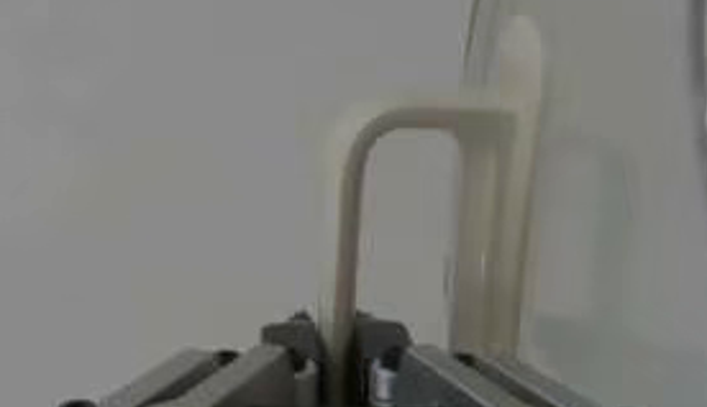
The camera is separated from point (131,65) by fifty-three centimetres.
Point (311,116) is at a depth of fifty-four centimetres.
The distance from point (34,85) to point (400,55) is twenty-four centimetres.
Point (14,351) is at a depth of fifty-nine centimetres.
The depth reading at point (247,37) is fifty-two centimetres.
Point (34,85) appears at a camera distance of fifty-three centimetres.
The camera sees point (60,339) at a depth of fifty-nine centimetres.
